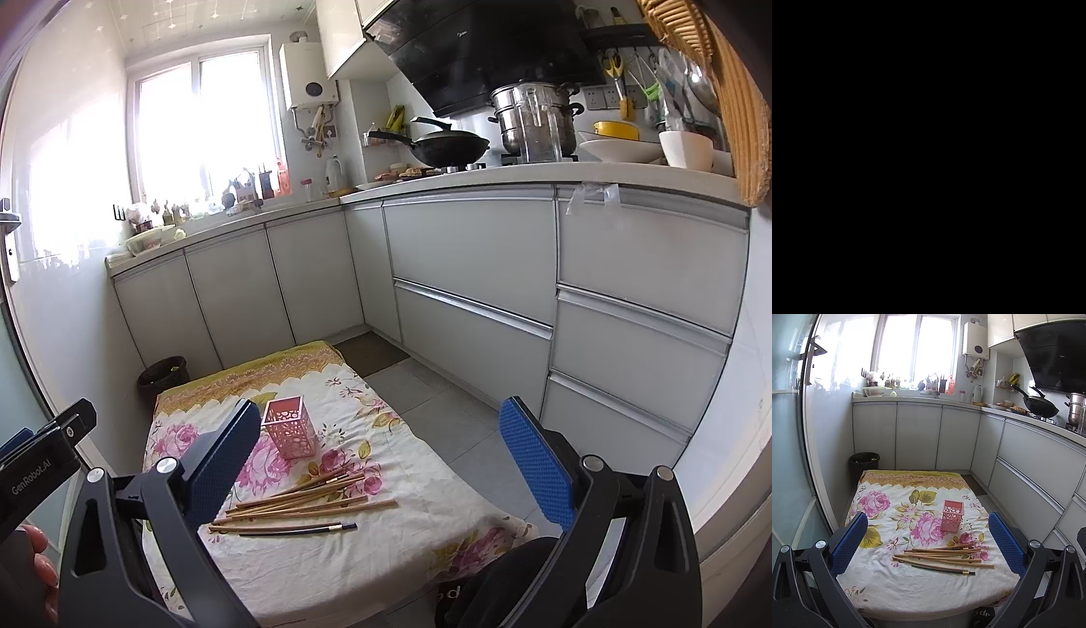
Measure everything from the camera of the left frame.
1. Estimate the distance between the camera and the holder at [288, 427]. [millimeters]
~495 millimeters
2. Tell me whether the surface at [486, 193] is closer to the camera than the chopsticks at [321, 505]. Reply YES or NO.
NO
3. Please report the distance between the lens and the surface at [276, 80]. [millimeters]
~1463 millimeters
4. For the surface at [416, 451] and the surface at [481, 282], which is farther from the camera?
The surface at [481, 282]
5. In terms of distance from the camera, by what margin does the surface at [225, 279] exceed the surface at [512, 155] in millimeters?
~466 millimeters
6. Find the distance between the surface at [172, 402] and the camera. [millimeters]
~728 millimeters
